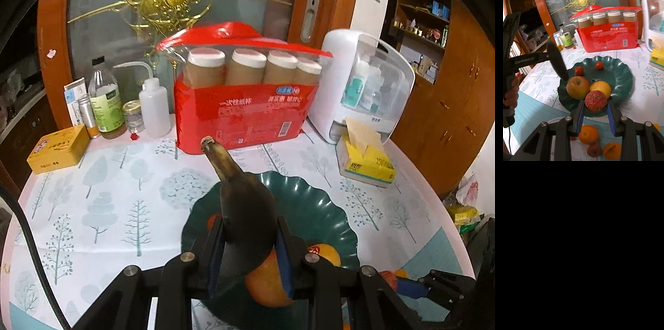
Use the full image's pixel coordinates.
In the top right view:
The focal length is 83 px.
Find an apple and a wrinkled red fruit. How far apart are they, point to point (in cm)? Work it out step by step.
Apple: at (577, 88), depth: about 20.1 cm
Wrinkled red fruit: at (595, 101), depth: about 10.3 cm
Difference in the image plane: about 4.5 cm
Depth difference = 20.1 - 10.3 = 9.8 cm
Straight-line distance = sqrt(difference in the image plane^2 + depth difference^2) = sqrt(4.5^2 + 9.8^2) = 10.8 cm
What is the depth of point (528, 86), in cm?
37.1
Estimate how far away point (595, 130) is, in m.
0.149
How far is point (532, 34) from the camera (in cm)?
104.5
